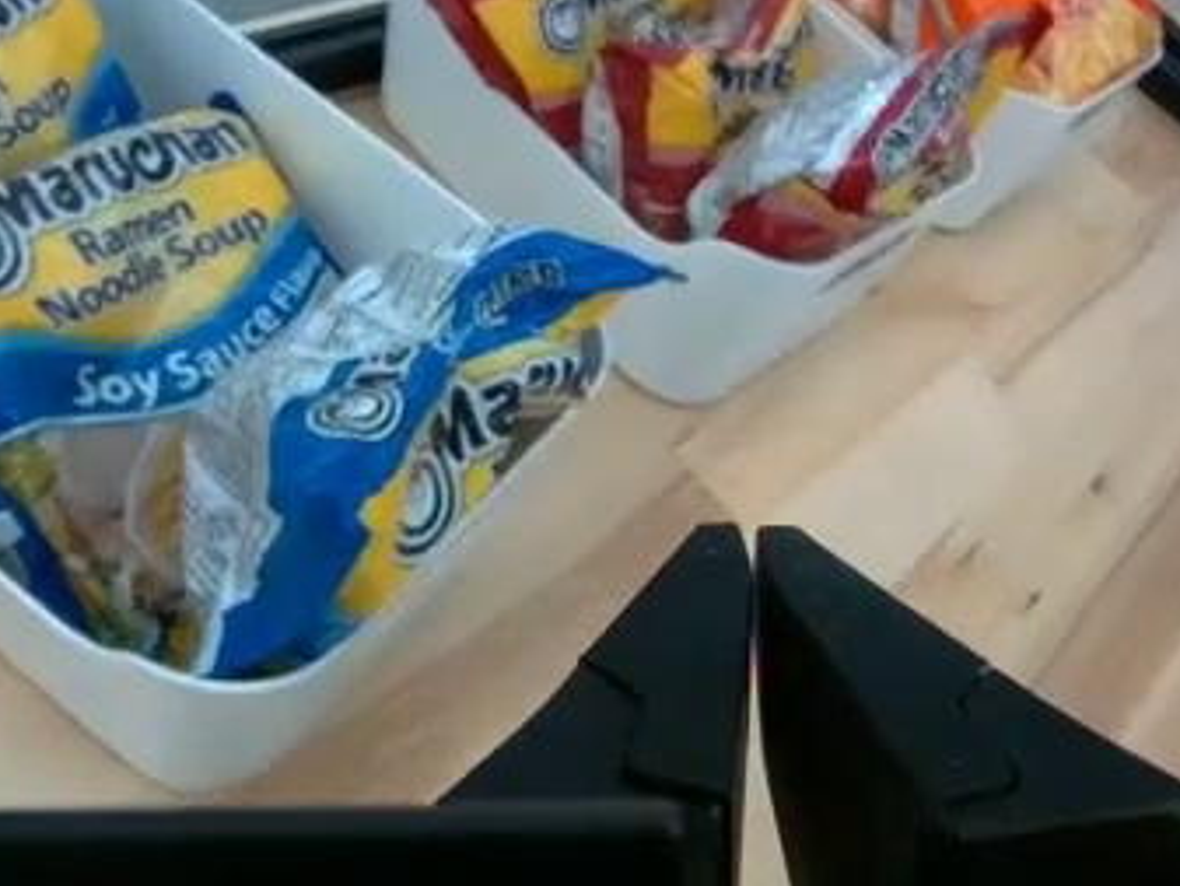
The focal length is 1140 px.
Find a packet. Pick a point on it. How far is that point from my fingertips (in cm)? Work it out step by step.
Where the fingertips would meet: pixel (749, 584), depth ≈ 11.0 cm
Packet: pixel (348, 453), depth ≈ 17.9 cm
Ahead = object depth - fingertip depth = 17.9 - 11.0 = 6.9 cm
Right of the fingertips ≈ -5.7 cm
Down from the fingertips ≈ -0.8 cm
Distance = √(ahead² + right² + down²) = √(6.9² + (-5.7)² + (-0.8)²) = 9.0 cm
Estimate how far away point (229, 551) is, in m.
0.23
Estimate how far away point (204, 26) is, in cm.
30.7
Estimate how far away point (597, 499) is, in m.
0.37
